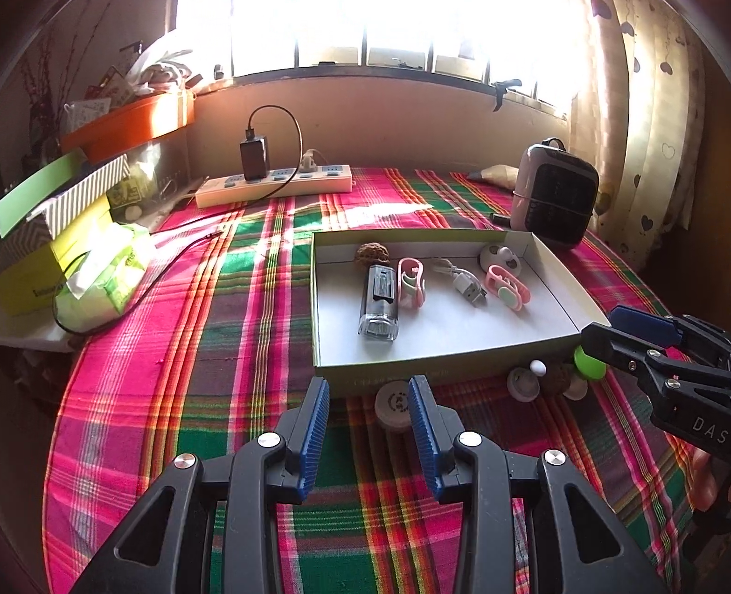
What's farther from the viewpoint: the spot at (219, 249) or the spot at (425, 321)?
My answer is the spot at (219, 249).

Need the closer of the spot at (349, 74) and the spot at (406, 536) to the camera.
The closer one is the spot at (406, 536).

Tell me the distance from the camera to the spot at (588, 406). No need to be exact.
Roughly 161mm.

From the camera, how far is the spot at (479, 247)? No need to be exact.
Around 284mm.

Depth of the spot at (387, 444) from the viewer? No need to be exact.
Looks like 150mm.

